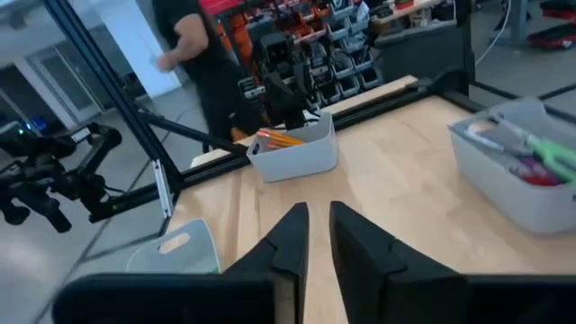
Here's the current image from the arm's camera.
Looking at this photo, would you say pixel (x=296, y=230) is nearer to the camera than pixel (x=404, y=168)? Yes
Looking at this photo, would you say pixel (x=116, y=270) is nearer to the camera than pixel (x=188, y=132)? No
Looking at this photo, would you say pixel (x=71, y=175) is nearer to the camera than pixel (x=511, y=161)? No
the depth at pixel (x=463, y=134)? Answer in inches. About 17.4 inches
